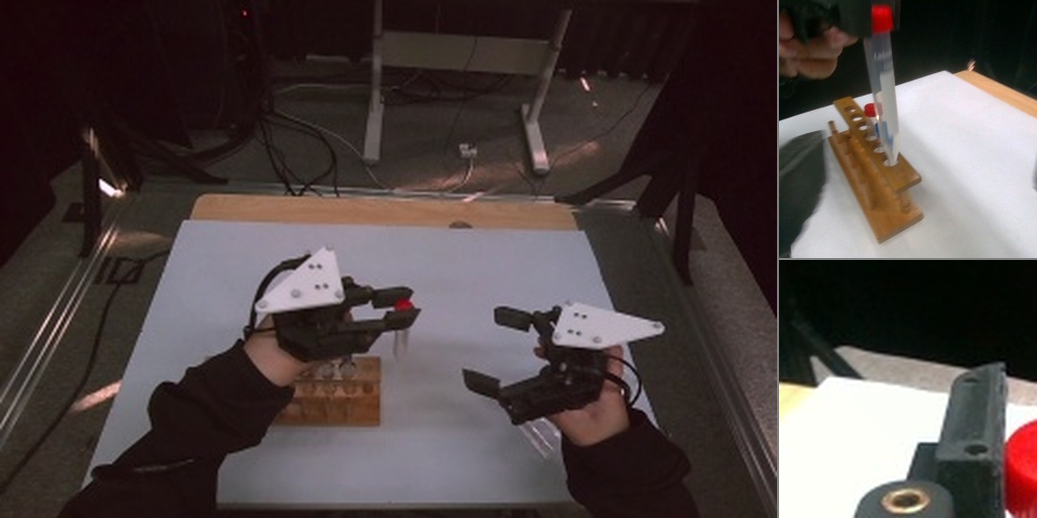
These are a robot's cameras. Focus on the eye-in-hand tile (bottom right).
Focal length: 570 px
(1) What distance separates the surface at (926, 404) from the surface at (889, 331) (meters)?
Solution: 0.880 meters.
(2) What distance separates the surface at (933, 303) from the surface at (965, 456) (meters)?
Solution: 1.302 meters.
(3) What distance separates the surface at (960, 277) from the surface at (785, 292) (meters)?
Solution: 0.506 meters.
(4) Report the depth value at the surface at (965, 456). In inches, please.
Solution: 2.9 inches.
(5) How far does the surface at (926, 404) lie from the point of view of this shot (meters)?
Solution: 0.609 meters.
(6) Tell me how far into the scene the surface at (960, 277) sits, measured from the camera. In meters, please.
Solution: 1.283 meters.
